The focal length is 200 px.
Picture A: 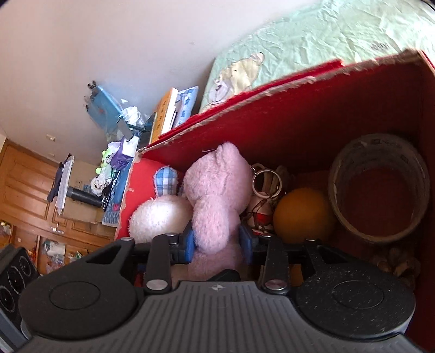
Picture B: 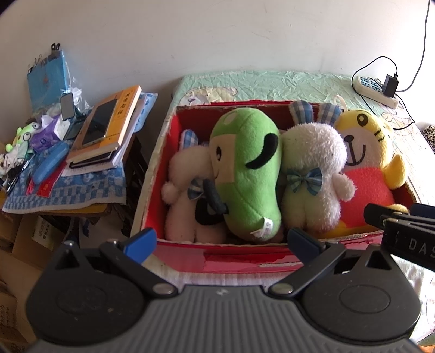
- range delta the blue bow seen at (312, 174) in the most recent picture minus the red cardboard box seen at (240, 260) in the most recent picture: 3.3 centimeters
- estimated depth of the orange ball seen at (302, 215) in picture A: 15.2 centimeters
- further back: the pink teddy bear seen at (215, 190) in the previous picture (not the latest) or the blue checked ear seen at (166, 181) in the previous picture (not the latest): The blue checked ear
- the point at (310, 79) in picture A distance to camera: 9.8 centimeters
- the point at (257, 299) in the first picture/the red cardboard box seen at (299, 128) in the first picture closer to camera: The point at (257, 299) in the first picture
